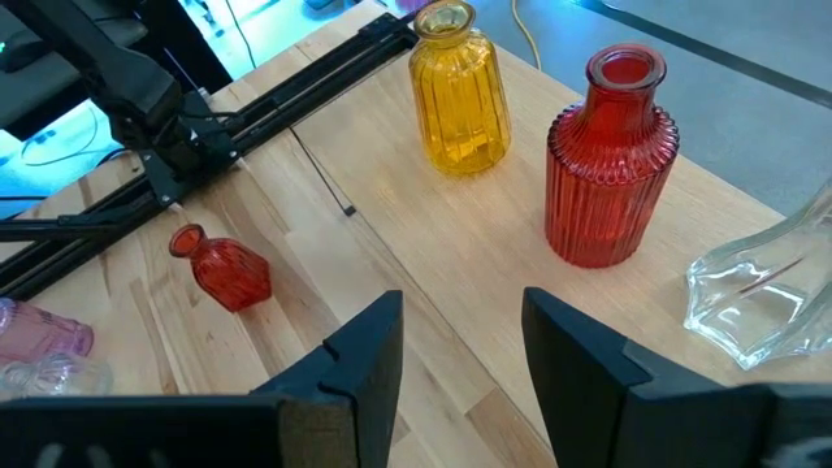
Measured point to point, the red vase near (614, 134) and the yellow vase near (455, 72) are 4.2 inches apart.
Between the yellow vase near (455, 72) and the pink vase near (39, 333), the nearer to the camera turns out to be the yellow vase.
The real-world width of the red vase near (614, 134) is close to 2.3 inches.
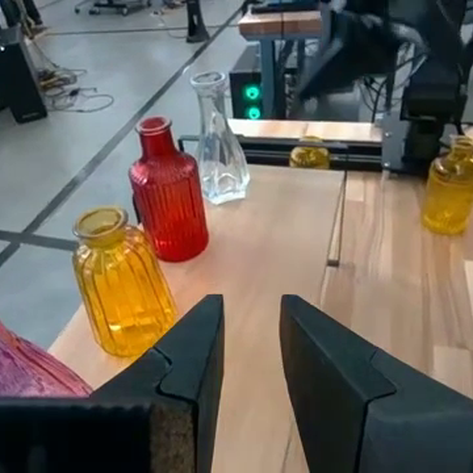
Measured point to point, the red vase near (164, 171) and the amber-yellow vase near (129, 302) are 4.6 inches apart.
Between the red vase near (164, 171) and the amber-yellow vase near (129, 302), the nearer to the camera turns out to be the amber-yellow vase.
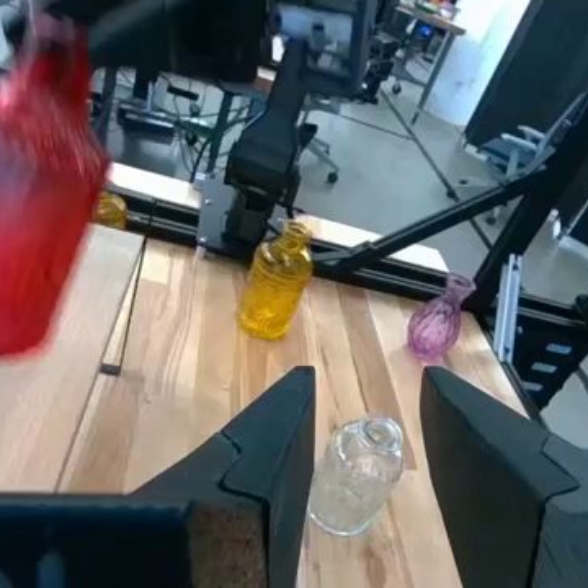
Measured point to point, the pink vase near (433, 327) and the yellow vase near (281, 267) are 8.5 inches apart.
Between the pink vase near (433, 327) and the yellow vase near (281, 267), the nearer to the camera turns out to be the yellow vase.
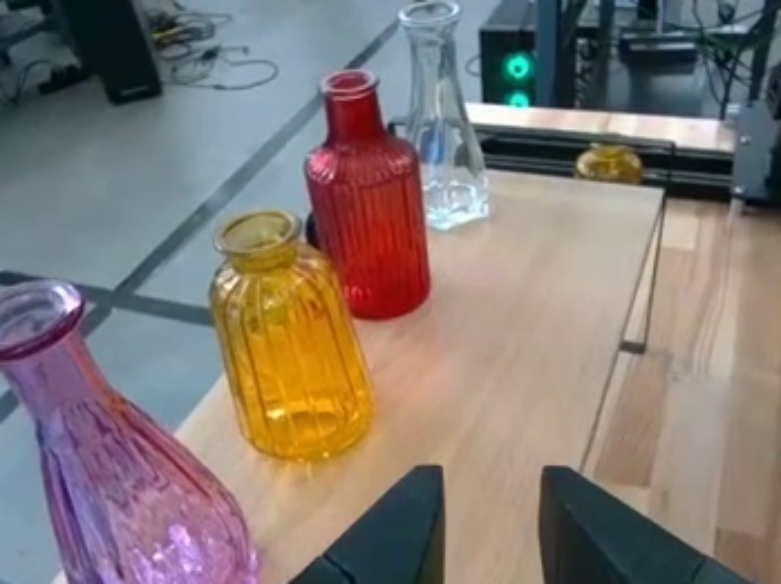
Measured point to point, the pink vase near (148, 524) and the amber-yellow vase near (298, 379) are 3.7 inches apart.
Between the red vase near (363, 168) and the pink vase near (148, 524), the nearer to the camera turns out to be the pink vase.
